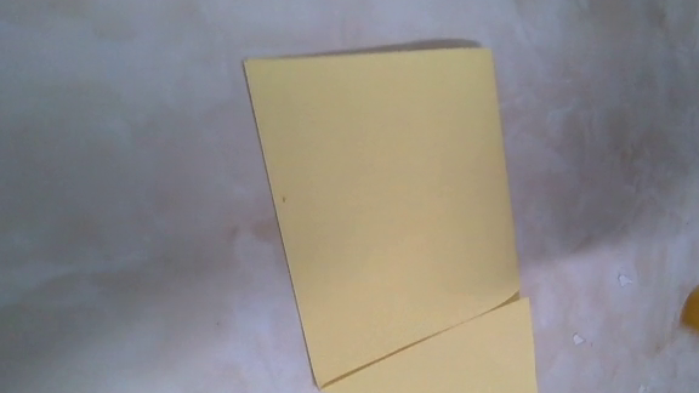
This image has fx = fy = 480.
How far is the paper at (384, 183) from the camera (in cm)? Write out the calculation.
True size ≈ 10.8 cm
Edge pixels: (367, 54), (410, 366)
Size in the image = √((410 - 367)² + (366 - 54)²) = 315 px
Distance from the camera = focal length · true size / size in the image = 480 · 10.8 / 315 = 16.5 cm
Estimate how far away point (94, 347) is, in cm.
11.2
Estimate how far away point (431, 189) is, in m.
0.174
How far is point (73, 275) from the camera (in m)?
0.109
